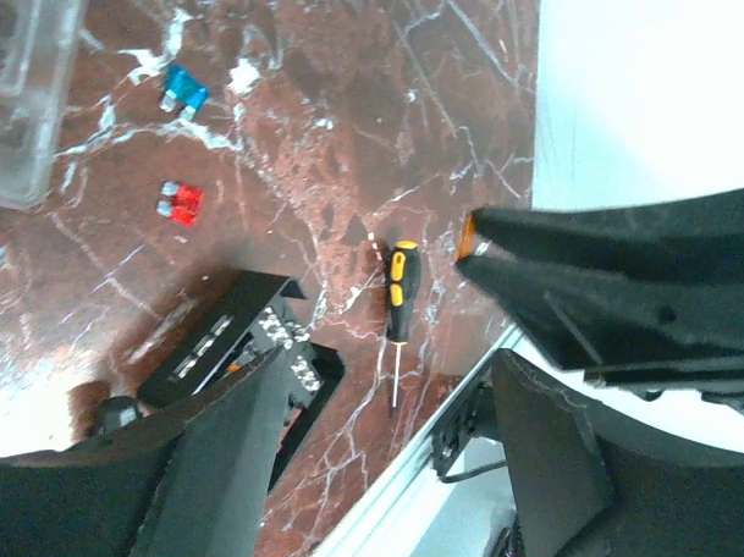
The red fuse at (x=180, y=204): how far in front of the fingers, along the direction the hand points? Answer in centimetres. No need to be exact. 9 cm
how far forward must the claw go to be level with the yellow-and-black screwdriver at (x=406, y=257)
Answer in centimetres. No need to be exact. 17 cm
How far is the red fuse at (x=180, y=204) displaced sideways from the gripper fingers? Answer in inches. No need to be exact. 4 in left
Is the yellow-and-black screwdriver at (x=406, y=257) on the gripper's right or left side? right
